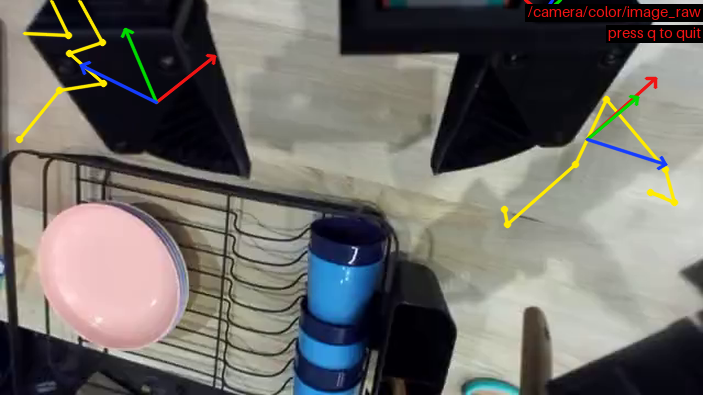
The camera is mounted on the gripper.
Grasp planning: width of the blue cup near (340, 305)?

around 66 mm

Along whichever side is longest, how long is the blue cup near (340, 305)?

around 103 mm

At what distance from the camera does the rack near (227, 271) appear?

around 485 mm

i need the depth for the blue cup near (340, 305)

around 372 mm

